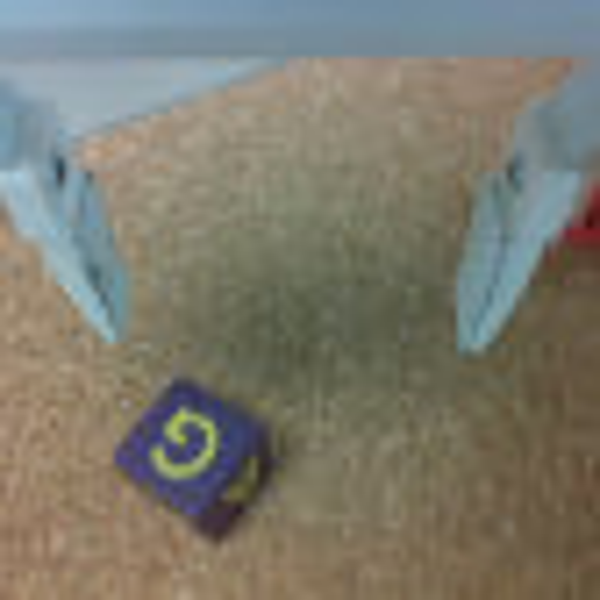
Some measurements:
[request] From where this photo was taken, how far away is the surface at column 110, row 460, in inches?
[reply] approx. 10.3 inches
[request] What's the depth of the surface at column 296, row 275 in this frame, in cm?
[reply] approx. 29.6 centimeters
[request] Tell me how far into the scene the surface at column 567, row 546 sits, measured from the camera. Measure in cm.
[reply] approx. 24.0 centimeters
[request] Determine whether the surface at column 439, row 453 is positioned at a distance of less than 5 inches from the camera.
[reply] no
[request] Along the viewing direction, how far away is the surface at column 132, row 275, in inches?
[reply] approx. 11.8 inches
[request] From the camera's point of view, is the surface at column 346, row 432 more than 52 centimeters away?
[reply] no
